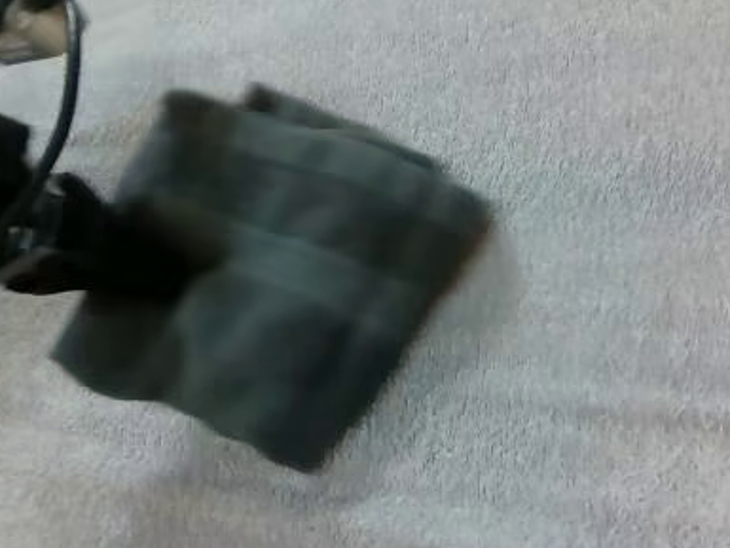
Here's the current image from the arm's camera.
Q: Give me the depth of the spot at (628, 344). (Unit: centimetres) Write numbers in words.
A: forty-four centimetres
Q: In the actual world, the spot at (628, 344) is how far from the spot at (660, 480) (centimetres)? Write numbers in words.
A: six centimetres
Q: Depth reading at the spot at (672, 535) (centimetres)? Write numbers in words.
A: forty centimetres
Q: closer to camera: the spot at (660, 480) or the spot at (465, 61)?
A: the spot at (660, 480)
Q: So how far away from us is the spot at (80, 211) in this picture (centimetres)? Write numbers in words.
A: fifty centimetres
Q: What's the 3D distance the spot at (237, 97) to the spot at (465, 61) (centimetres)? Write numbers in words.
A: fourteen centimetres
